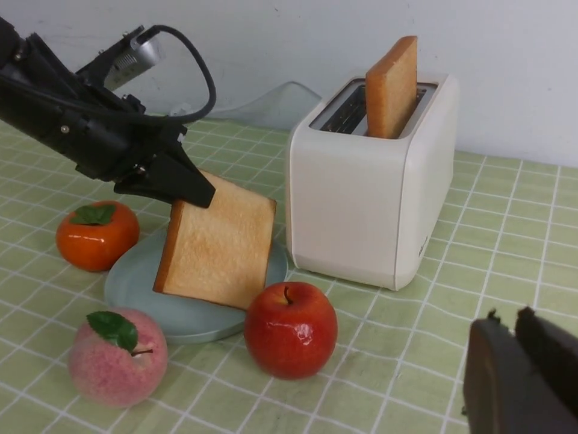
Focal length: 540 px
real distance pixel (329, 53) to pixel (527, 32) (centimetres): 26.4
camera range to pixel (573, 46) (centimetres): 65.1
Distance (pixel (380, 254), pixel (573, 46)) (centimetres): 37.9
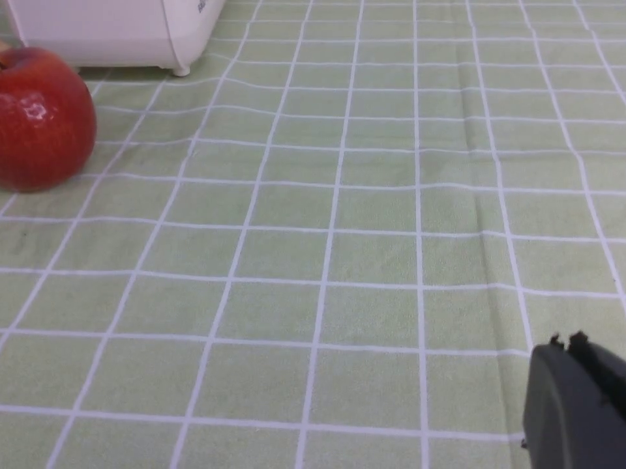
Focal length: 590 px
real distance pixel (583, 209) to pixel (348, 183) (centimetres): 13.1
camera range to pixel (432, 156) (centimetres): 36.5
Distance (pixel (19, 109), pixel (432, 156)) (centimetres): 23.2
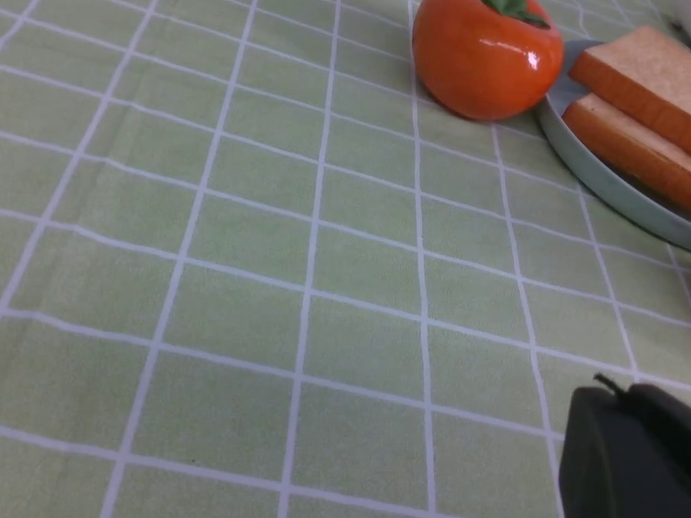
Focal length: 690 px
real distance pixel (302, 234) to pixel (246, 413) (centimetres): 8.5
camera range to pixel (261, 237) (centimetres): 26.4
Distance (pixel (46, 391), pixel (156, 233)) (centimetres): 7.3
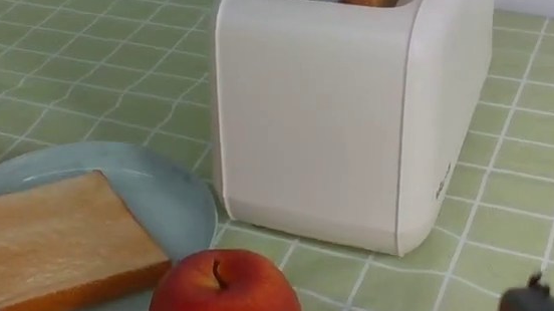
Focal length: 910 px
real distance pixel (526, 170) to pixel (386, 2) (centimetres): 18.1
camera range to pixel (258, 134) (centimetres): 50.4
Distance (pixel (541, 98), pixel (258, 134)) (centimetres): 27.6
